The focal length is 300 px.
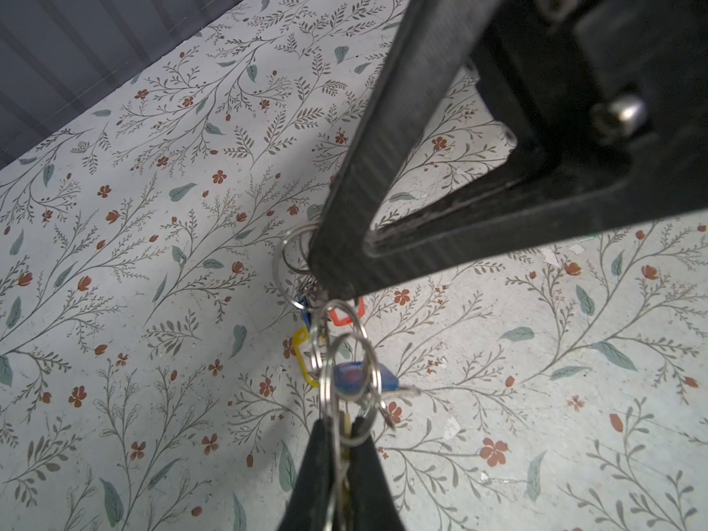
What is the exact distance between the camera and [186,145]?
1.154 ft

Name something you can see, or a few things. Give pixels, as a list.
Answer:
- keyring (342, 363)

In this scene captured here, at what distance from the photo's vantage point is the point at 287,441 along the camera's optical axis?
231 mm

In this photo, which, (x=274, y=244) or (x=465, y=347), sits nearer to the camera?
(x=465, y=347)

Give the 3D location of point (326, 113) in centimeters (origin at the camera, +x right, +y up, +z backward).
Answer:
(-3.2, 16.6, -34.9)

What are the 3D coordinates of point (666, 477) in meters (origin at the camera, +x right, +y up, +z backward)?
(0.206, -0.131, -0.207)

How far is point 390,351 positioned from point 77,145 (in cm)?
45.8

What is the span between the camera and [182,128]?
0.362 metres

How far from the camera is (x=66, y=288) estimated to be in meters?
0.296

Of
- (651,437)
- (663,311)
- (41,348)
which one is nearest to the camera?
(651,437)

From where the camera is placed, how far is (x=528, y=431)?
22.2 cm

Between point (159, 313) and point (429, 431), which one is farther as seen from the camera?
point (159, 313)

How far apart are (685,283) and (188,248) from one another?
0.438 metres

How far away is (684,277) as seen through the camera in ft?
0.826

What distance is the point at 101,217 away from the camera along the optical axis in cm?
32.4

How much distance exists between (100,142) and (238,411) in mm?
371

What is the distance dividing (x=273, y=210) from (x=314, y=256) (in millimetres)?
253

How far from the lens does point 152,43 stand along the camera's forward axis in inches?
16.68
